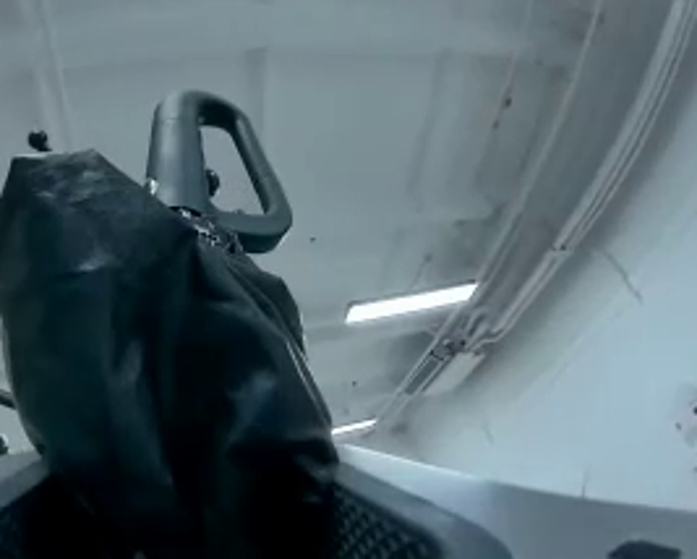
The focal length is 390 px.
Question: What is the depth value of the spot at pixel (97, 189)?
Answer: 0.08 m

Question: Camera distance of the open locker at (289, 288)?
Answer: not in the image

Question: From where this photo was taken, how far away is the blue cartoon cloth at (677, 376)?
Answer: no blue cartoon cloth in this image

